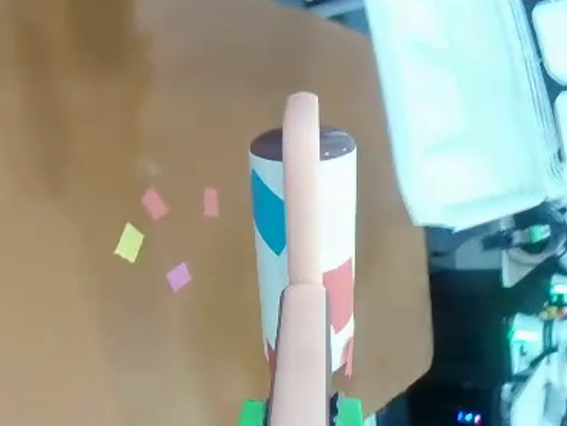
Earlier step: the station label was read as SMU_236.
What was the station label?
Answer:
The station label was SMU_236.
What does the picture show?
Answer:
It shows a gripper at a white cylinder with coloured patches, on a brown surface with small coloured scraps.
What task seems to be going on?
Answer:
The gripper seems to be handling or reaching for the patterned cylinder, though the exact task isn't clear.
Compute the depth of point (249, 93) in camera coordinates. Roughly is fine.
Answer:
approximately 25 in
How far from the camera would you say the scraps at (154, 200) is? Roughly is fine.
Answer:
approximately 20 in
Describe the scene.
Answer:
A gripper with a long pale pink finger reaches over a brown surface, in front of a white cylinder with blue and red patches and a dark top. Small red, yellow and purple scraps lie to the left. A white object is at the upper right, with dark, cluttered equipment below it.
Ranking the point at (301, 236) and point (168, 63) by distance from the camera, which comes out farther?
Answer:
point (168, 63)
